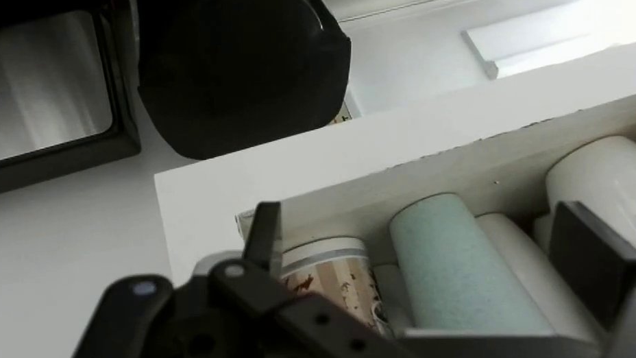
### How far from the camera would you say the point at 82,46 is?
Maybe 0.572 m.

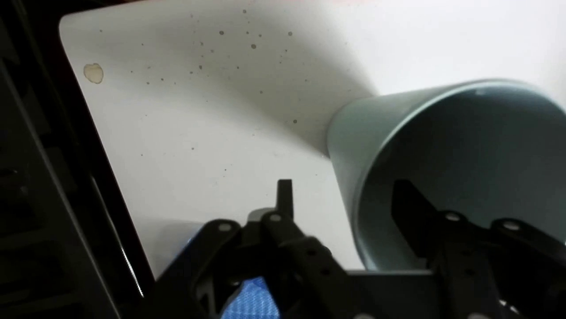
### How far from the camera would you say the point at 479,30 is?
Maybe 0.223 m.

